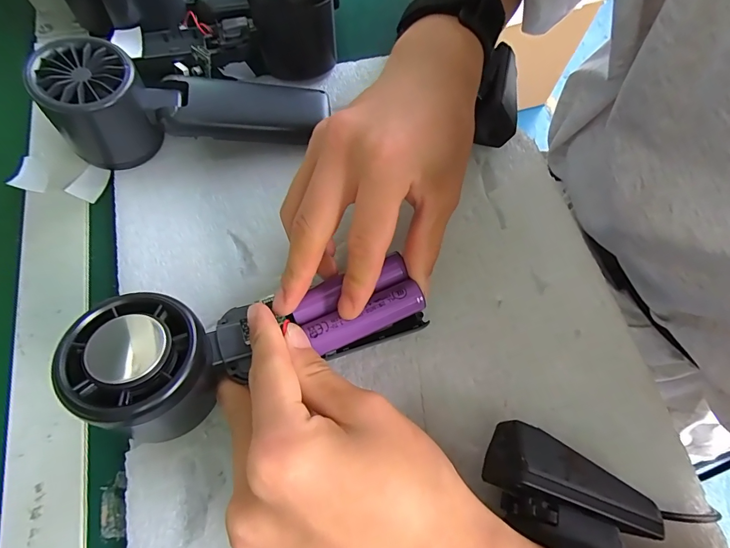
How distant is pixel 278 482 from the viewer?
0.391ft

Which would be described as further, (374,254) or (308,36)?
(308,36)

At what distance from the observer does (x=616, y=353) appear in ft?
0.715

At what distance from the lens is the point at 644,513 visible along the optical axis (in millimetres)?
166

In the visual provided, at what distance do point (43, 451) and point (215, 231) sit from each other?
0.148 meters

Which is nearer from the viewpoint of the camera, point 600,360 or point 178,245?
point 600,360

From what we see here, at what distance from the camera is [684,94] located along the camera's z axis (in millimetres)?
210

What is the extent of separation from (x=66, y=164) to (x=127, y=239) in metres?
0.084

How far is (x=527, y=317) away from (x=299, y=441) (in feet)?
0.510

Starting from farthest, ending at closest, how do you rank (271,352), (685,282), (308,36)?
(308,36) > (685,282) > (271,352)

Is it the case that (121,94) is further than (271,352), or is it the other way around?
(121,94)

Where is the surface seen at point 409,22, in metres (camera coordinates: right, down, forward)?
(0.025, -0.144, 0.222)

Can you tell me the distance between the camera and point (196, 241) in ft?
0.785

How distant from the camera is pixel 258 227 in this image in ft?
0.802

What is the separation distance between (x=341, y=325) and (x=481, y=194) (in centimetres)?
13.2

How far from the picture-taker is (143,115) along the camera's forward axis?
23.3 cm

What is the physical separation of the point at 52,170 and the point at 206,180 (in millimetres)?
110

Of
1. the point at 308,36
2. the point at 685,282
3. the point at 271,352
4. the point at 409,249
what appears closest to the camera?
the point at 271,352

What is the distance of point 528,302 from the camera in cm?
22.8

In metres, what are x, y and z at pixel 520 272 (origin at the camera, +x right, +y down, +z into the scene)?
(0.094, -0.001, 0.235)

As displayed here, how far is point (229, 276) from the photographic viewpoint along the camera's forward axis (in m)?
0.233

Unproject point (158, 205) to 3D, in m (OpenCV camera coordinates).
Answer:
(-0.132, -0.044, 0.248)

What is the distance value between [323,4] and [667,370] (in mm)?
373
